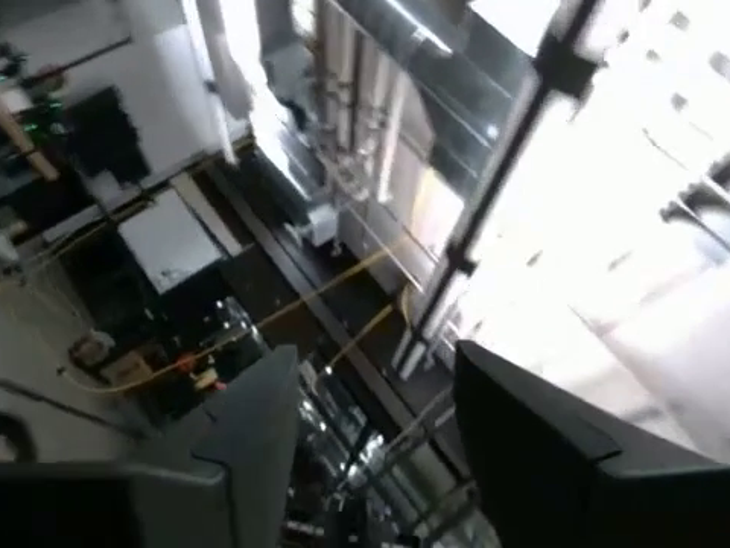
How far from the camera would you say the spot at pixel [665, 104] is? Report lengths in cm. around 189.5 centimetres
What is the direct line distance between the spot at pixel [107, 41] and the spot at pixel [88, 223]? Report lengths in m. around 1.698 metres
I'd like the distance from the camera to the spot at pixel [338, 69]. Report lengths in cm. around 363.5 centimetres
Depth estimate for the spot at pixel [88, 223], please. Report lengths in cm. around 437.9 centimetres
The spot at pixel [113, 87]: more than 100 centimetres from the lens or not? yes
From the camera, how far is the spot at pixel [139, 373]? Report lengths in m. around 4.395 metres
